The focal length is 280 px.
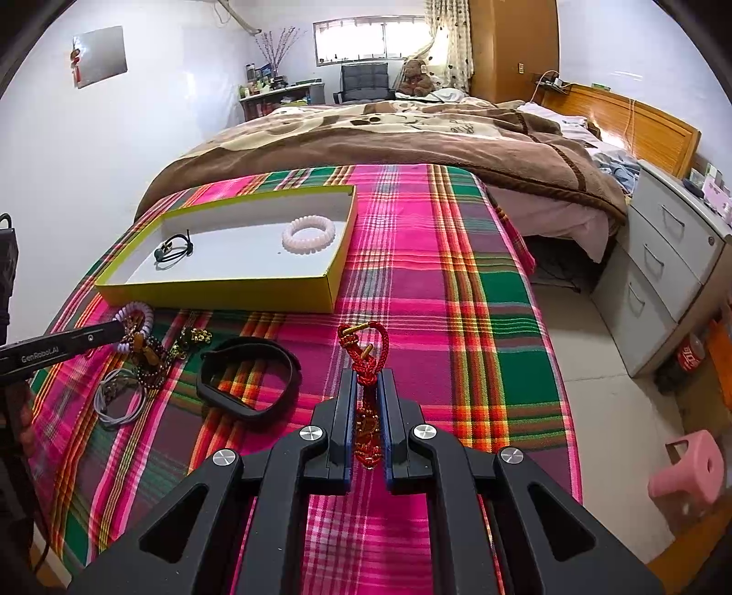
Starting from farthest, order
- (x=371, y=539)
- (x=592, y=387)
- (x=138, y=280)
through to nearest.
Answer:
1. (x=592, y=387)
2. (x=138, y=280)
3. (x=371, y=539)

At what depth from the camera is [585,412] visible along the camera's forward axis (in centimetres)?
56.5

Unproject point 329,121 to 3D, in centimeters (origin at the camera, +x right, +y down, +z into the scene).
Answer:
(-13.9, -75.9, 96.1)

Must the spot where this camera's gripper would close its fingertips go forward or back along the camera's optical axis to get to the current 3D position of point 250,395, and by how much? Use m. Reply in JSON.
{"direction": "forward", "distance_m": 0.025}

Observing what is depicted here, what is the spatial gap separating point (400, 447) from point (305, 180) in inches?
15.57

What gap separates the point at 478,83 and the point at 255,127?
208.3cm

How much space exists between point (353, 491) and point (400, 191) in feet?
1.055

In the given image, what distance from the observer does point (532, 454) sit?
0.114 meters

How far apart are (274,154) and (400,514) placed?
0.877m

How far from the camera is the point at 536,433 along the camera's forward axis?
0.399 ft

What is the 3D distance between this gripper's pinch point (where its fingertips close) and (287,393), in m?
0.045

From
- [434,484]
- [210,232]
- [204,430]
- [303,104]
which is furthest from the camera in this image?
[303,104]

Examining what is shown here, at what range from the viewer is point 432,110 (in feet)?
3.555

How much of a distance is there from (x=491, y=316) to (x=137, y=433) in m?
0.261

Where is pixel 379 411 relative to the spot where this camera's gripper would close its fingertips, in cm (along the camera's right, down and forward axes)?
(0.5, 0.1, -3.2)

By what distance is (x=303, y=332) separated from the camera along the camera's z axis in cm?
18.6

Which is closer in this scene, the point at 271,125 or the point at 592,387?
the point at 592,387

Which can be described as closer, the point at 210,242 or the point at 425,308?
the point at 425,308

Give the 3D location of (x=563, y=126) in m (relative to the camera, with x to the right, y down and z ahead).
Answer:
(1.034, -0.939, 0.949)

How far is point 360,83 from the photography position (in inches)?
81.45

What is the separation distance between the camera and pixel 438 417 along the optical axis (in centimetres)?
13.8

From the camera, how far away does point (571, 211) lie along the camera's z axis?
1.974 feet

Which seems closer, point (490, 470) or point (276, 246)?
point (490, 470)

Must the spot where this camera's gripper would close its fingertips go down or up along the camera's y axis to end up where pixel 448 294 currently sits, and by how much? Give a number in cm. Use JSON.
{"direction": "up", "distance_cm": 4.6}

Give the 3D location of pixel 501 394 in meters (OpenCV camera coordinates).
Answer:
(0.079, 0.050, 0.142)

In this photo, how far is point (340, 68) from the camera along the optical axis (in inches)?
81.60

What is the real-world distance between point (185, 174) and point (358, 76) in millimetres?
2284
